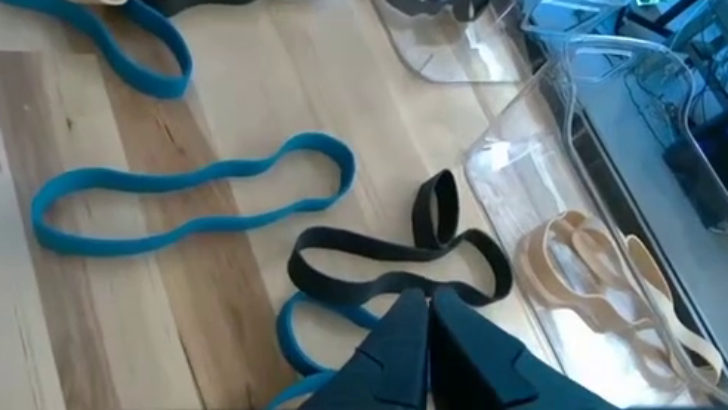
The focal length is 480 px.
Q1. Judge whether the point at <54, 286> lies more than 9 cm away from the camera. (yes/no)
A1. yes

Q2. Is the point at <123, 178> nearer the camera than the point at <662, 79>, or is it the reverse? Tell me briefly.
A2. Closer: the point at <123, 178>

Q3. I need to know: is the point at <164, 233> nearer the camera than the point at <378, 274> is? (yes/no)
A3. yes

